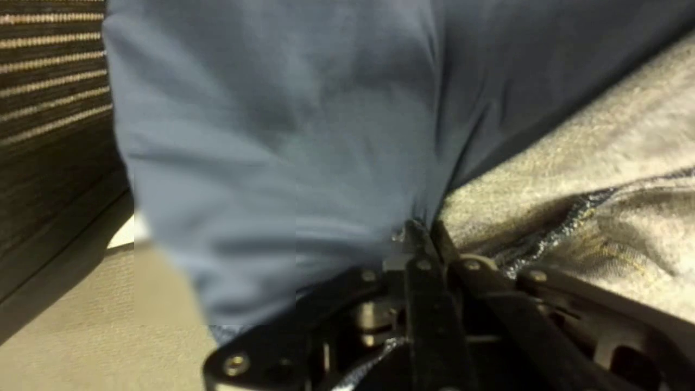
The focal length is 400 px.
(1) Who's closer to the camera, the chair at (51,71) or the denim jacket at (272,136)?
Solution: denim jacket
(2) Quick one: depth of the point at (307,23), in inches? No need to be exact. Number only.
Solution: 6
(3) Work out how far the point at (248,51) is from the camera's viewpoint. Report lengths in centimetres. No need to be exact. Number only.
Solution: 15
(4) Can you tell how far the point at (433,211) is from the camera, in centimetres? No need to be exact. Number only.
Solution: 14
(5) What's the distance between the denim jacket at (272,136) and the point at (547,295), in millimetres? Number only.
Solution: 107
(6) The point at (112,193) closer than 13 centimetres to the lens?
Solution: no
